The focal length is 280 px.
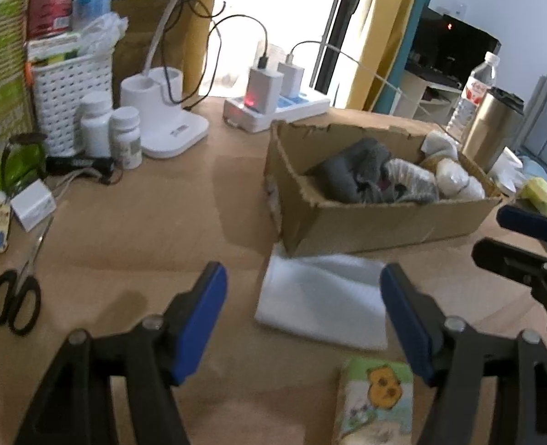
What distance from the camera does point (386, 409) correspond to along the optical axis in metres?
0.131

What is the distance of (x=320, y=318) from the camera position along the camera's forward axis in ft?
0.640

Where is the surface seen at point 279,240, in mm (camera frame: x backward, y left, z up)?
(-244, -5, -15)

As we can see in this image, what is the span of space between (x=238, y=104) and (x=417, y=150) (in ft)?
0.839

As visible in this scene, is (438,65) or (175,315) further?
(438,65)

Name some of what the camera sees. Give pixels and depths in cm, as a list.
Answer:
- flat white foam sheet (326, 299): 20.7 cm
- cartoon bear (378, 402): 13.5 cm

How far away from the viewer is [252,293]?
20.6cm

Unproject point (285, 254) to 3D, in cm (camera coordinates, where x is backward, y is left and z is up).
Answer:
(-23.1, -1.0, -2.6)

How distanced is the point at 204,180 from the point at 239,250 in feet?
0.310

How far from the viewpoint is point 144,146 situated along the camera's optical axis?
28.3 cm

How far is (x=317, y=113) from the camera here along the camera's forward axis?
0.449 metres

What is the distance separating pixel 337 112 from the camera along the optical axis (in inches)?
19.00

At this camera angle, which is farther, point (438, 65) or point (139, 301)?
point (438, 65)

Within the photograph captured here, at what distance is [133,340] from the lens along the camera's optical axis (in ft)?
0.237

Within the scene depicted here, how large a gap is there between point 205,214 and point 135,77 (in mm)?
191

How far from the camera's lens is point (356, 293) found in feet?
0.708

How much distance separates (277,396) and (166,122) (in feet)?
1.020
